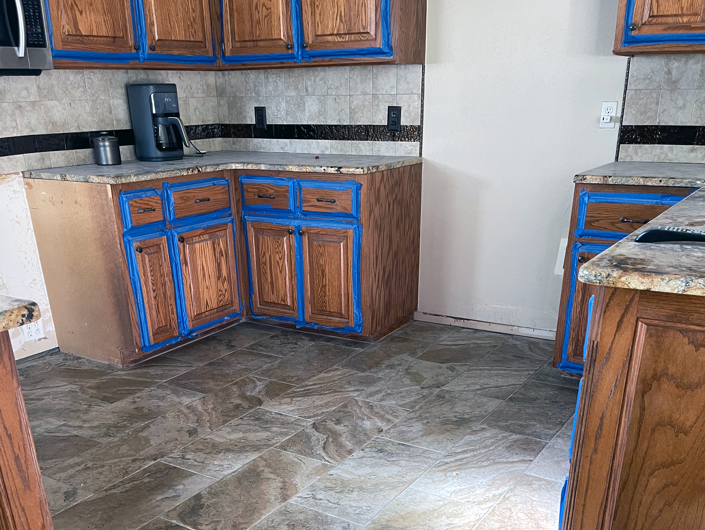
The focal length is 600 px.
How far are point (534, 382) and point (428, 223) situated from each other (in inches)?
44.2

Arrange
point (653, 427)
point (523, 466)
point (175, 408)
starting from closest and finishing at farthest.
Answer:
point (653, 427)
point (523, 466)
point (175, 408)

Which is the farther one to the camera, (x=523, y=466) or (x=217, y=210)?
(x=217, y=210)

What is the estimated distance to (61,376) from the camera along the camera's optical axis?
2.78 meters

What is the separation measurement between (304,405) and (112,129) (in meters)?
1.84

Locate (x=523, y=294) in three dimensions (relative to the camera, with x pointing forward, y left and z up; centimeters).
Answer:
(321, -92, -16)

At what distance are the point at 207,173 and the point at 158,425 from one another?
131 cm

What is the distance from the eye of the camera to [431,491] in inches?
75.2

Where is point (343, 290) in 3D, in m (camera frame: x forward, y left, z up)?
(3.06, 0.05, -0.13)

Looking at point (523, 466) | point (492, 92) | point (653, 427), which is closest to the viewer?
point (653, 427)

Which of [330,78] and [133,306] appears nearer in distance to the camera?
[133,306]

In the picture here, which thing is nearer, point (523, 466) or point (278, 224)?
point (523, 466)

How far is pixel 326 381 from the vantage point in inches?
106

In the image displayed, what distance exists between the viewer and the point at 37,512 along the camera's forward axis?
1.14 m

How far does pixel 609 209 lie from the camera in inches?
95.6

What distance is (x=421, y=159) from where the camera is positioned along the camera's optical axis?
3.30 metres

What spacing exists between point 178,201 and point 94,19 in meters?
0.90

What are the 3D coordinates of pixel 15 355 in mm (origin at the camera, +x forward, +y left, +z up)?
(2888, 1633, -438)

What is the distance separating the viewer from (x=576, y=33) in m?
2.82

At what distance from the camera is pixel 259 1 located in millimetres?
3161

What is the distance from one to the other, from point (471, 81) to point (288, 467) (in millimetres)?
2123

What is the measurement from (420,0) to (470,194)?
40.7 inches

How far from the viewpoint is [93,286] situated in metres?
2.81
